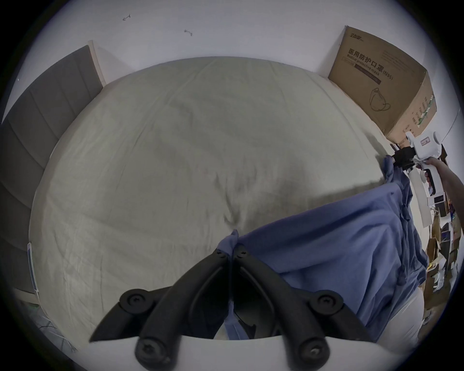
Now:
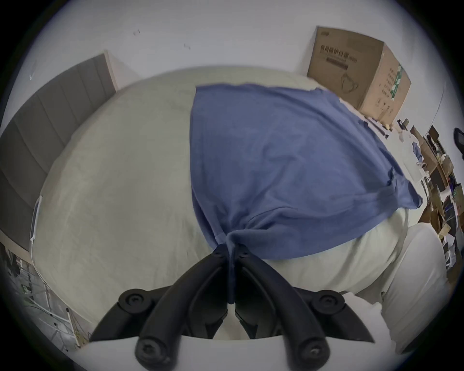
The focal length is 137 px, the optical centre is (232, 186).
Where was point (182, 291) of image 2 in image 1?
on the gripper
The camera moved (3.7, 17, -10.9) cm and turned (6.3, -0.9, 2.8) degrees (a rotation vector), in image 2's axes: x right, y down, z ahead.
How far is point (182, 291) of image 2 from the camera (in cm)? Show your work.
In image 1: it moves with the camera, so can't triangulate
Depth by eye ≈ 5.0 cm
